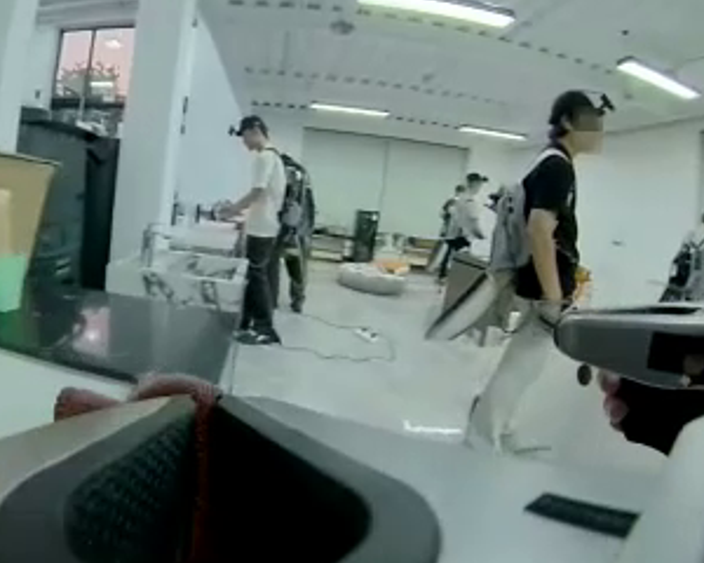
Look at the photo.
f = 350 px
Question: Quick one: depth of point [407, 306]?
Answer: About 457 centimetres.

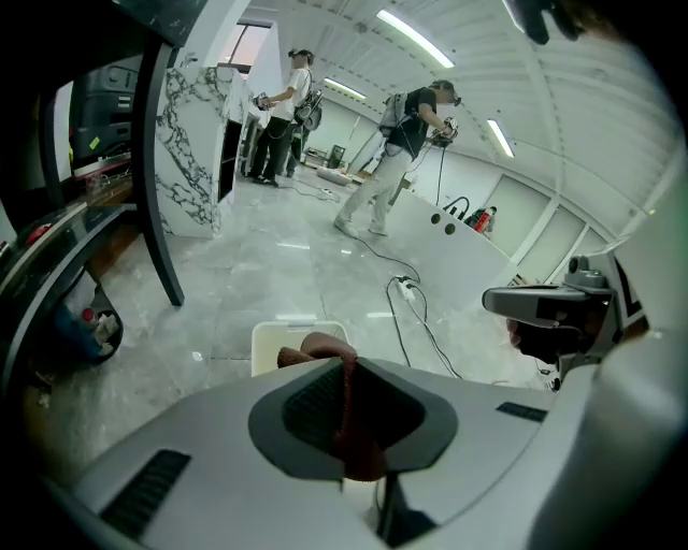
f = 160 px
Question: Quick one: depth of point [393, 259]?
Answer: About 142 centimetres.

